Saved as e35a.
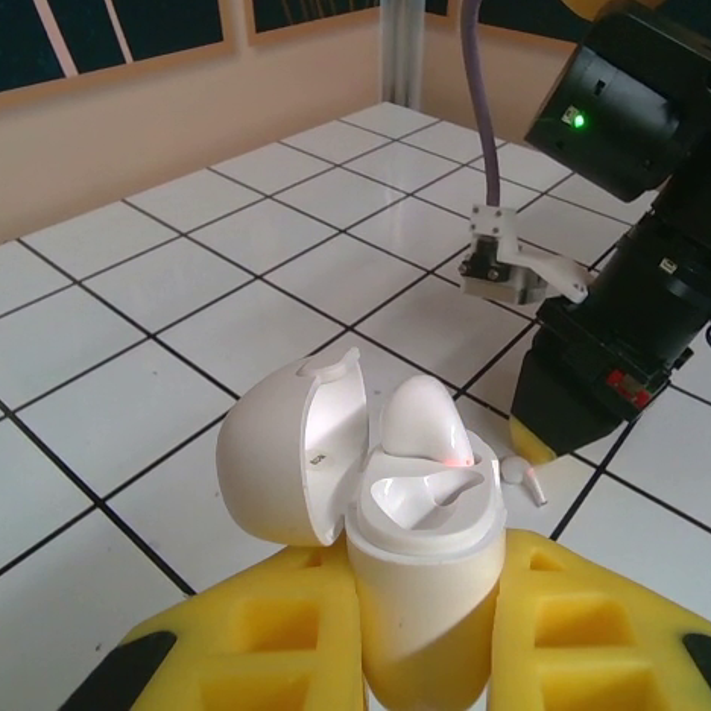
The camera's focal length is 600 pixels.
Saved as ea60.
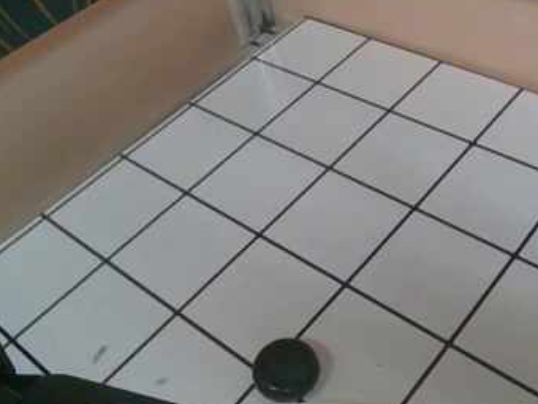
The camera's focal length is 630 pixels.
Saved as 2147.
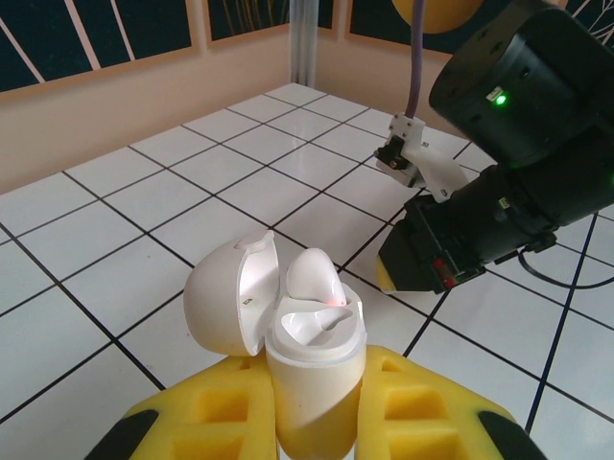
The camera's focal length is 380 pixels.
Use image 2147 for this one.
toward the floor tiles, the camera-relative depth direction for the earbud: farther
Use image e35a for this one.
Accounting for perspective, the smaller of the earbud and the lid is the earbud.
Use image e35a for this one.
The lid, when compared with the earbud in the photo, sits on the left.
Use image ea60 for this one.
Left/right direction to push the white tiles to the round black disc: left.
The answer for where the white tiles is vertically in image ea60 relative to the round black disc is up.
